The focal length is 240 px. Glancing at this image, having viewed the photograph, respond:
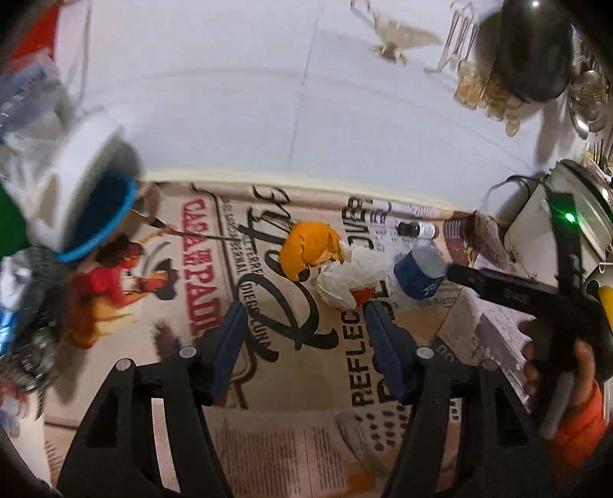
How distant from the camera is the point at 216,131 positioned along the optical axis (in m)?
0.261

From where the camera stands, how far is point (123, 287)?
20.9 cm

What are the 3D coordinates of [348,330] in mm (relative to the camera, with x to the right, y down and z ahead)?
(44, 88, 234)

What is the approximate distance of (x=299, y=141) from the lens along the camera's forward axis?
286mm

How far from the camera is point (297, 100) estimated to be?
24.5 centimetres

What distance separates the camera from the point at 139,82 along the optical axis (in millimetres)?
184

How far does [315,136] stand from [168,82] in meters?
0.208

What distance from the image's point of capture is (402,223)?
0.355 metres

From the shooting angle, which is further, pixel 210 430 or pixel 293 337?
pixel 293 337

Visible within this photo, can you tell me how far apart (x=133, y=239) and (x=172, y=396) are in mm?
285

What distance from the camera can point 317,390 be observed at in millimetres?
185

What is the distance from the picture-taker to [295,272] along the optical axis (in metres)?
0.254

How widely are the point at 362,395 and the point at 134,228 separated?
34.7 cm

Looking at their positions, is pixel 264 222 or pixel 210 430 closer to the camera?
pixel 210 430

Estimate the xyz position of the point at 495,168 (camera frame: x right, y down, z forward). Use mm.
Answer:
(362, -150, 324)

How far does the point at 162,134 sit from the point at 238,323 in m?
0.286

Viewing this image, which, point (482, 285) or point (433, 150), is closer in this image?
point (482, 285)

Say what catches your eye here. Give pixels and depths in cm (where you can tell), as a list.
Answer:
- black pan (533,50)
- orange peel (309,249): 25.7 cm
- crumpled white tissue (351,277): 22.6 cm
- rice cooker (534,235)
- small dark bottle (416,230): 34.8 cm
- blue bowl (92,207)
